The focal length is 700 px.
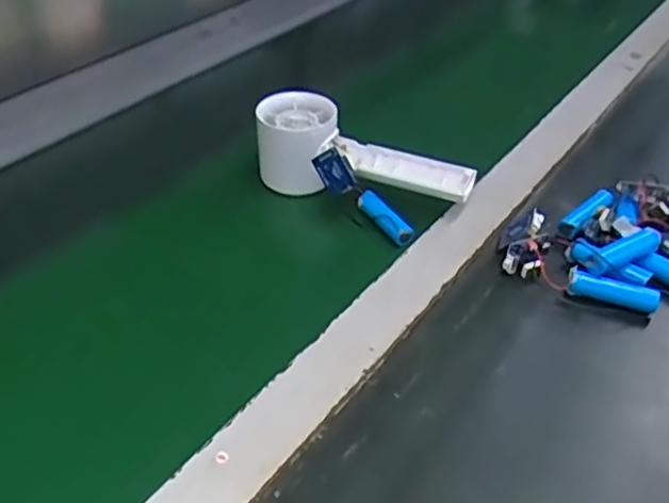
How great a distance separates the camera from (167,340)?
0.555 m

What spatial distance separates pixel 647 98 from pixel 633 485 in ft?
1.490

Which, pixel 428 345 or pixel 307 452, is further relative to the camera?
pixel 428 345

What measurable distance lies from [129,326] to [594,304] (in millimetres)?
350

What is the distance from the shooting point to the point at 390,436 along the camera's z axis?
0.340 metres

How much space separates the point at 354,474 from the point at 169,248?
29.1 centimetres

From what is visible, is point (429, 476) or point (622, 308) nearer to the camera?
point (429, 476)

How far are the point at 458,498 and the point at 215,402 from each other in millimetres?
274

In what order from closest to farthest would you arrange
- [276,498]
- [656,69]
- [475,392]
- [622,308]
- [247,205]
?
[276,498], [475,392], [622,308], [247,205], [656,69]

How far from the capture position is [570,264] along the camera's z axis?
0.440 m

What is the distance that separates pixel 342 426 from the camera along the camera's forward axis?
1.128ft

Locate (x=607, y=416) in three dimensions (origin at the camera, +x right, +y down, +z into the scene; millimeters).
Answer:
(139, 84, 357)

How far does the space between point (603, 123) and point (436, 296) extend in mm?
284

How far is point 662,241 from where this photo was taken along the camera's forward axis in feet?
1.427

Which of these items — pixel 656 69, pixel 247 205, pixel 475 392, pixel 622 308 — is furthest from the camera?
pixel 656 69

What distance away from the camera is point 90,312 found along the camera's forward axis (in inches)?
22.30

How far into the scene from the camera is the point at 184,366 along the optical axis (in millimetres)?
553

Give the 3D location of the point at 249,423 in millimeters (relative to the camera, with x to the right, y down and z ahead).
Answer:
(-42, 84, 345)

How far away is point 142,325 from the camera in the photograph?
0.557m

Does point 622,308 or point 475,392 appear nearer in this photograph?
point 475,392

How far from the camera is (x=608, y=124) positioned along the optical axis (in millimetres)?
609

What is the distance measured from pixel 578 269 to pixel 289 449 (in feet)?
0.681

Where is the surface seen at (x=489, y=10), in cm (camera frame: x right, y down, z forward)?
(22.1, -34.5, 100.3)
